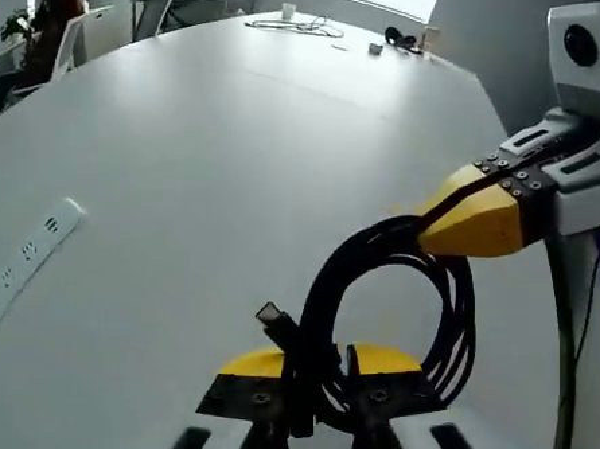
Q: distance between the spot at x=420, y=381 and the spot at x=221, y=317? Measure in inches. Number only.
6.7
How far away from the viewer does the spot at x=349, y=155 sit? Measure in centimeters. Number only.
38.0
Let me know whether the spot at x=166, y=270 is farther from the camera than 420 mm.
no
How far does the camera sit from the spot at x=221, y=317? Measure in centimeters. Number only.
20.9
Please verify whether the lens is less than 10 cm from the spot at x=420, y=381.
yes
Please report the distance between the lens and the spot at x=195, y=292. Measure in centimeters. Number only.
21.9
